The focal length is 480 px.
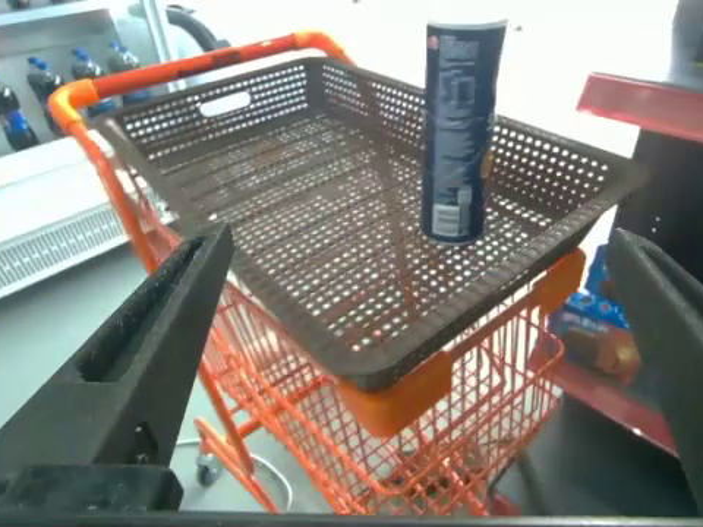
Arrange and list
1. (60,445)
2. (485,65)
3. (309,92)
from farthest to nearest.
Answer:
(309,92) → (485,65) → (60,445)

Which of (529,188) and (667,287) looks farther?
(529,188)

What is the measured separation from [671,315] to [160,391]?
0.328ft

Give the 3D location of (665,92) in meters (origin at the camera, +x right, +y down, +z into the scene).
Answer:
(0.282, -0.153, 0.416)

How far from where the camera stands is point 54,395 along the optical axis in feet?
0.253

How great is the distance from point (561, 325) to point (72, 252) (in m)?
1.215

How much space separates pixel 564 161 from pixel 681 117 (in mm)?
105

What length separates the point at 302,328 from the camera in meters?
0.298

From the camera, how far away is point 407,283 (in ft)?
1.422

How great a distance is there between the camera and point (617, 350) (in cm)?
61.2

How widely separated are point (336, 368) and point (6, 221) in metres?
1.166

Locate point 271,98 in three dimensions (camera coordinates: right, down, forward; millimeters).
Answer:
(-102, -213, 632)

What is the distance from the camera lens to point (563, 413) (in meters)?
0.685

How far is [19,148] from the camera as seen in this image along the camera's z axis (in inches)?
43.32

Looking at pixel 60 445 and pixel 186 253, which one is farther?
pixel 186 253

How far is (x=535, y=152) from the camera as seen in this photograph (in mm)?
467

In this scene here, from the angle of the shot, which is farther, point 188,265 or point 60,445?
point 188,265

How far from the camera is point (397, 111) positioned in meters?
0.577

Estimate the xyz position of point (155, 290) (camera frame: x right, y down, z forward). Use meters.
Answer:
(-0.040, 0.006, 0.102)

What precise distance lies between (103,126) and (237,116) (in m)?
0.162

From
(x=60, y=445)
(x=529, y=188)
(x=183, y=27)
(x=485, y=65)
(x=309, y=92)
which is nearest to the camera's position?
(x=60, y=445)

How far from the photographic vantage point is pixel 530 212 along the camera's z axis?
1.569ft
